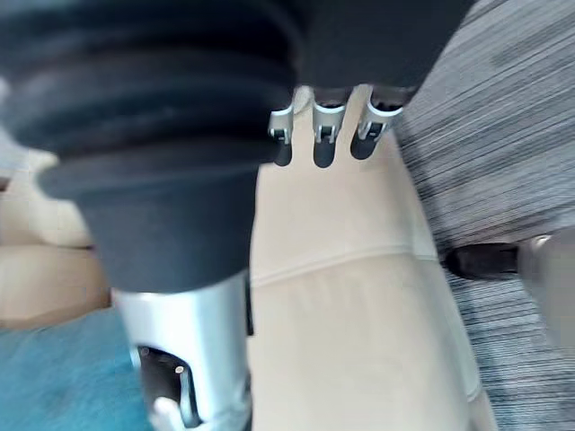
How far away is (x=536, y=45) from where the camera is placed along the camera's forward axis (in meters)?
0.51

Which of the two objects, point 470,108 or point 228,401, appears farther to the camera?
point 470,108

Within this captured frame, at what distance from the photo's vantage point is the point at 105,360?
1.092 ft

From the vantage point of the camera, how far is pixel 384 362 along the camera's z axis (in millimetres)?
253

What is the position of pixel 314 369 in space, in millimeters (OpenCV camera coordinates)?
(34, 148, 278)

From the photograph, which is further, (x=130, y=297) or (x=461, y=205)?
(x=461, y=205)

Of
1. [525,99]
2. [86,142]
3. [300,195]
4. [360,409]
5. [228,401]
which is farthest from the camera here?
[525,99]

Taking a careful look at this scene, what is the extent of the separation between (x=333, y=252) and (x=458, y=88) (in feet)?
1.81

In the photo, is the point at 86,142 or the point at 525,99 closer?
the point at 86,142

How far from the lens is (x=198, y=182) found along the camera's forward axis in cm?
5.4

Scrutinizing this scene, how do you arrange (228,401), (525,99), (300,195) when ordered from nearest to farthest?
(228,401) < (300,195) < (525,99)

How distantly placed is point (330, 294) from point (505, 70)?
2.014 ft

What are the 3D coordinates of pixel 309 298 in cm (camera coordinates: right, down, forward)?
(3.2, 8.0, 29.4)

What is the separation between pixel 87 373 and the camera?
33.0 cm

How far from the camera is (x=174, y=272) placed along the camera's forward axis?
60mm

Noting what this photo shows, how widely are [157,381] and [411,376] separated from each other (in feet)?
0.83

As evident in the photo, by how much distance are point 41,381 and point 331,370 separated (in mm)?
363

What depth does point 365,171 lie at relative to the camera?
1.016ft

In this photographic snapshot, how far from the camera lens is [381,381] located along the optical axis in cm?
24.9

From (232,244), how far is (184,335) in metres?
0.03

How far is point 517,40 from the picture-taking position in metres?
0.53

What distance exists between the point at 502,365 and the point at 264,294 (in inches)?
18.87

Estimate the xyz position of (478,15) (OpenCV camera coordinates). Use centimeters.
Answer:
(43.2, -45.8, 57.9)
